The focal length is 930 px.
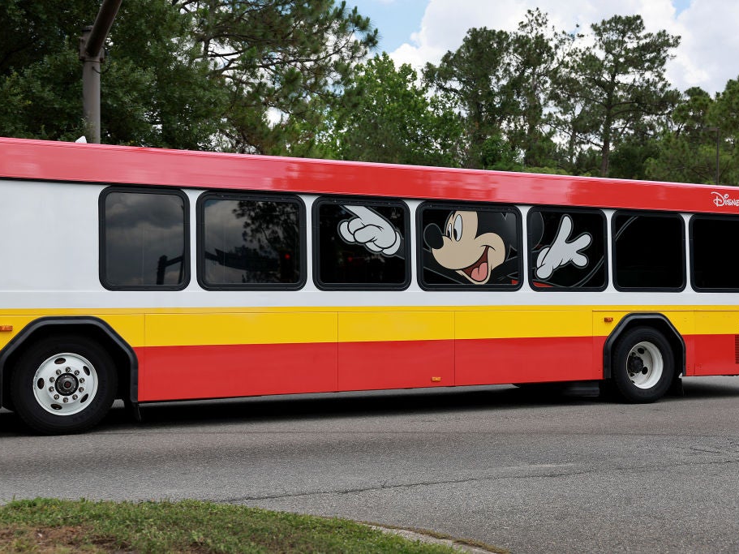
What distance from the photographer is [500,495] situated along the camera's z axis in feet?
21.0

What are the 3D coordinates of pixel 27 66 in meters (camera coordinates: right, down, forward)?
(-6.12, -3.76, 16.55)

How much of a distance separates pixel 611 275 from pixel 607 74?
53.1m

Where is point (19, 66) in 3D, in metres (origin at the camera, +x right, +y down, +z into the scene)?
(-6.38, -3.84, 16.83)

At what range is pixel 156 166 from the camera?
9101mm

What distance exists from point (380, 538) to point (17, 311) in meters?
4.98

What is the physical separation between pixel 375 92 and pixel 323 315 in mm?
55897

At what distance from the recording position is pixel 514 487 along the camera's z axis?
6.62m

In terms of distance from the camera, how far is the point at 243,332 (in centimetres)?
949

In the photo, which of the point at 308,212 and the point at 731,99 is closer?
the point at 308,212

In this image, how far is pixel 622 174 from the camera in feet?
206

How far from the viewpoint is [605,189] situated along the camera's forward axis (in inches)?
456

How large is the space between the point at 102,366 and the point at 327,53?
14849 millimetres

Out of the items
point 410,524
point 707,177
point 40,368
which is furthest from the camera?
point 707,177

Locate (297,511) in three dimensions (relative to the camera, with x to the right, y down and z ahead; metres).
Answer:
(-0.45, 1.48, 5.85)

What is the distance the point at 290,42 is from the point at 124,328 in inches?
557

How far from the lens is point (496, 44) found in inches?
2377

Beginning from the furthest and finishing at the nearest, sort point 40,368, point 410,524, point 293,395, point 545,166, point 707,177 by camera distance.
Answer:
point 545,166 > point 707,177 > point 293,395 > point 40,368 > point 410,524

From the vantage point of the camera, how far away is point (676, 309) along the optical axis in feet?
39.1

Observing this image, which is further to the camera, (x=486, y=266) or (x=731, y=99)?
(x=731, y=99)

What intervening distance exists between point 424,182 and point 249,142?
1223 cm

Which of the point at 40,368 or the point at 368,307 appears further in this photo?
the point at 368,307

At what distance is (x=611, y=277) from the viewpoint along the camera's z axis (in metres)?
11.6
